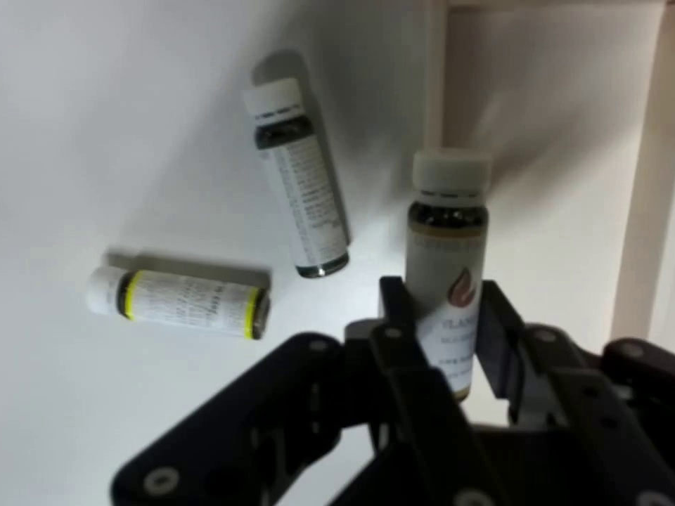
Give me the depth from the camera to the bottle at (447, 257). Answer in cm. 15.3 cm
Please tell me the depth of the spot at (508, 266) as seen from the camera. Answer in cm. 22.6 cm
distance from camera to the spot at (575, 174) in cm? 20.9 cm
